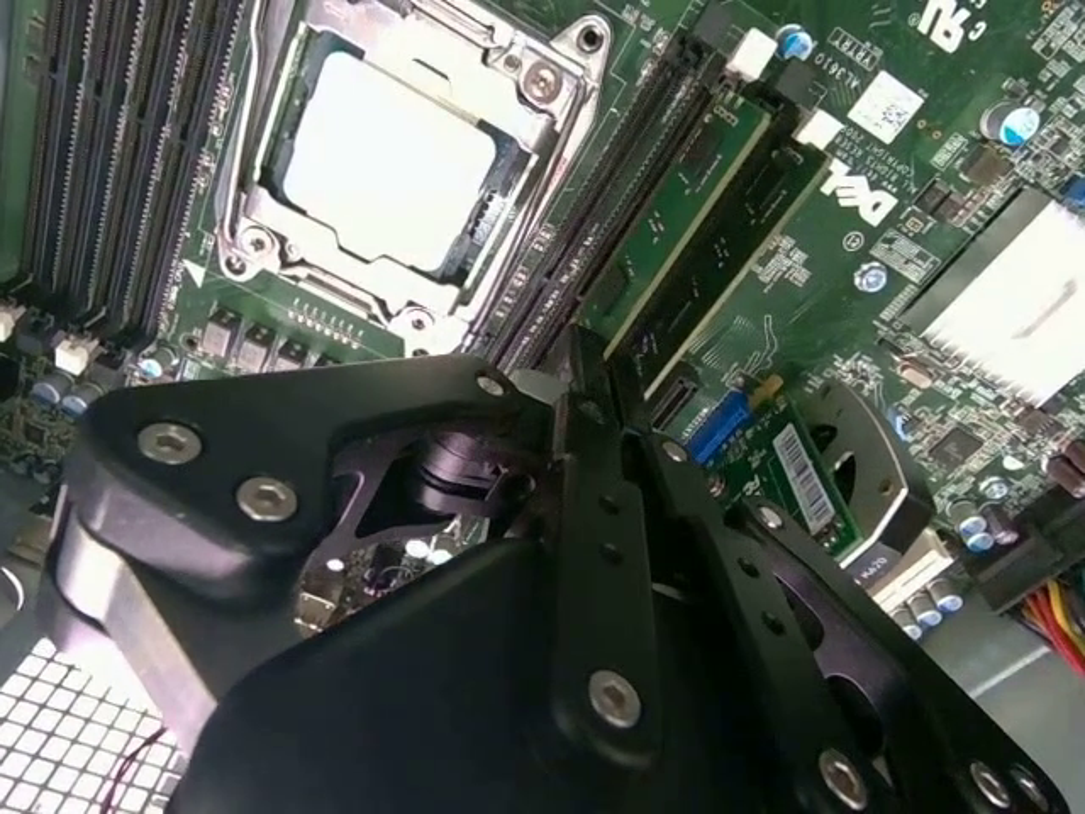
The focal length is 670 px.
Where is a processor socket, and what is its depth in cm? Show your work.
Pixel: (399, 143)
Edge pixels: (256, 120), (550, 197)
Apparent size = sqrt((550 - 256)^2 + (197 - 120)^2) = 304 px
Actual size ≈ 7.2 cm
Distance from the camera = focal length * actual size / apparent size = 670 * 7.2 / 304 = 15.9 cm
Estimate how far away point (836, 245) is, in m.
0.172
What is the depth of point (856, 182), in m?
0.163
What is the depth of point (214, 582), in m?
0.067
